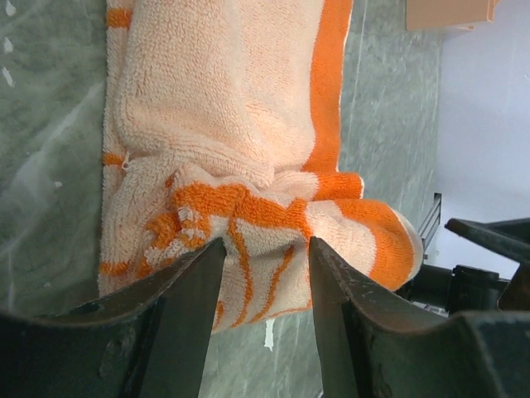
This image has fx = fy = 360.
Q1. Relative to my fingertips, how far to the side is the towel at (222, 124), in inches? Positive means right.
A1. -0.7

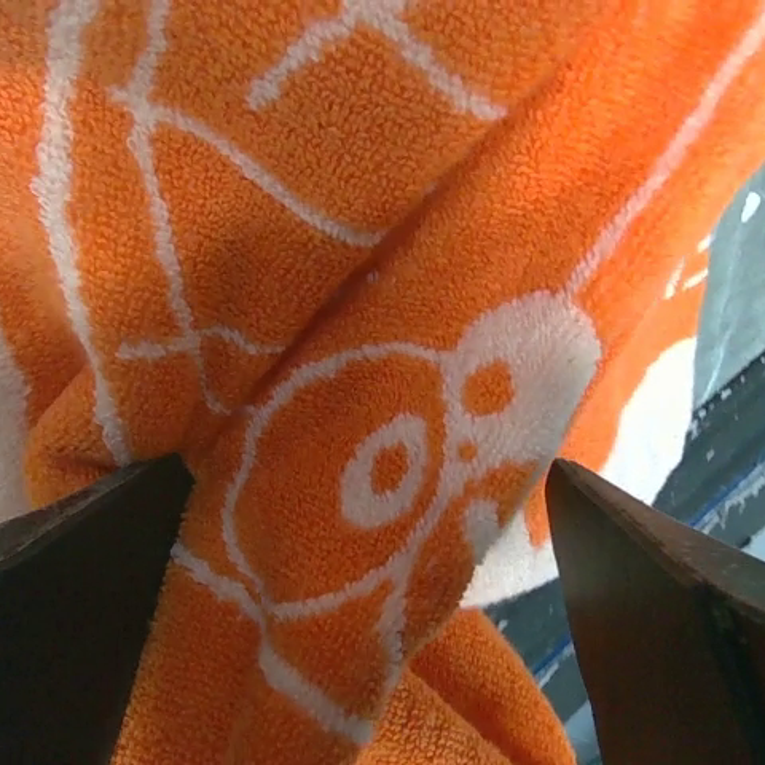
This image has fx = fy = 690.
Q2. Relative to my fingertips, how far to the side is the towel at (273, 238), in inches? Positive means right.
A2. -0.5

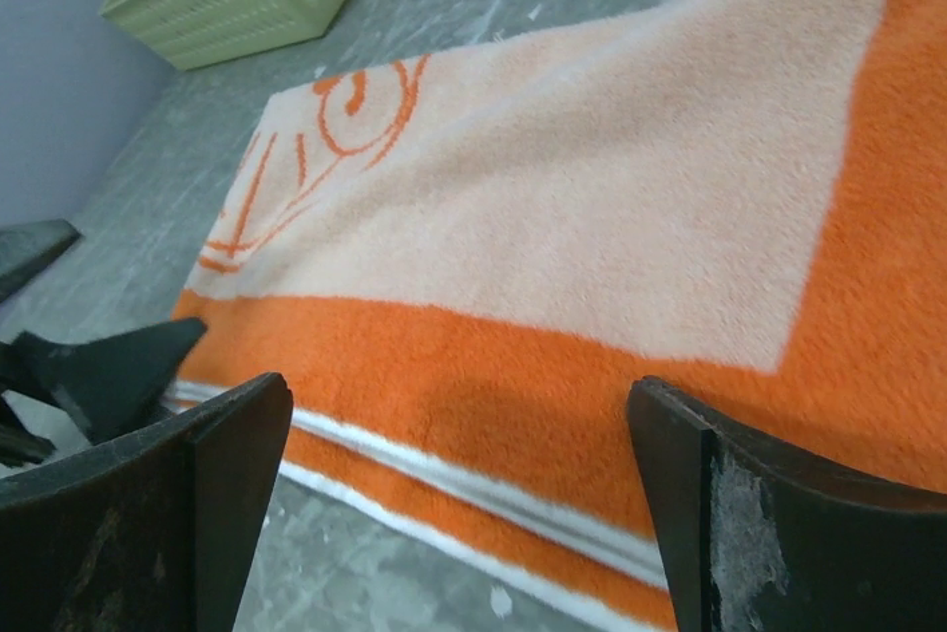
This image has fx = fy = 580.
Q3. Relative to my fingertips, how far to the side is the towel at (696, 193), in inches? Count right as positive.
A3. 2.7

